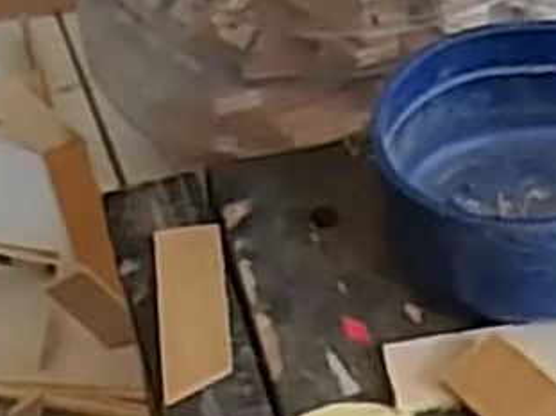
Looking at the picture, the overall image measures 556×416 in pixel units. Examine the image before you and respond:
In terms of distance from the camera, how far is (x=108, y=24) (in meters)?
0.63

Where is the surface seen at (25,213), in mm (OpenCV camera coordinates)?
(-136, 3, 719)

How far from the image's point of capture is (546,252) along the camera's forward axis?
369 millimetres

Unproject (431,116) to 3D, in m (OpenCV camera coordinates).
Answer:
(0.048, -0.028, 0.427)

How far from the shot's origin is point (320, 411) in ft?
1.25

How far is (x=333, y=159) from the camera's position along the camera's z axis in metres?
0.44

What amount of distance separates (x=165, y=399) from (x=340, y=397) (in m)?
0.05

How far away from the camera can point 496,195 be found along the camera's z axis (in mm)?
428

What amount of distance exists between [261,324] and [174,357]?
2.9cm

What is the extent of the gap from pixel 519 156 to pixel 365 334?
86 mm

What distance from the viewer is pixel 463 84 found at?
0.43 metres

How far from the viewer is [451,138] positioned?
0.43 metres

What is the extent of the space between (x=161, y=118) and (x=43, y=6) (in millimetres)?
196

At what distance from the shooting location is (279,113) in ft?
1.99

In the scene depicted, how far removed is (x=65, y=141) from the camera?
0.73 m

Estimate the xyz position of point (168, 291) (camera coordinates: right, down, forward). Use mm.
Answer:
(-33, 26, 407)
